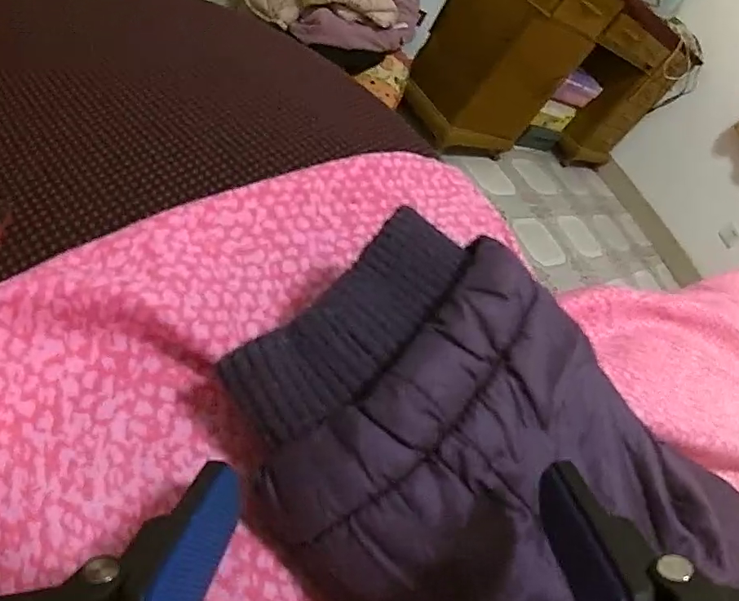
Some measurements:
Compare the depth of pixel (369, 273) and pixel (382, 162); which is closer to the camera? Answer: Pixel (369, 273)
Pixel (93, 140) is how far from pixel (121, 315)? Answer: 84 millimeters
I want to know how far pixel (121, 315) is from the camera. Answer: 119 millimeters
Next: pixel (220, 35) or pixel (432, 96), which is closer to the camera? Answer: Pixel (220, 35)
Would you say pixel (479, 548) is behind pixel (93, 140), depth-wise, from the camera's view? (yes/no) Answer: No
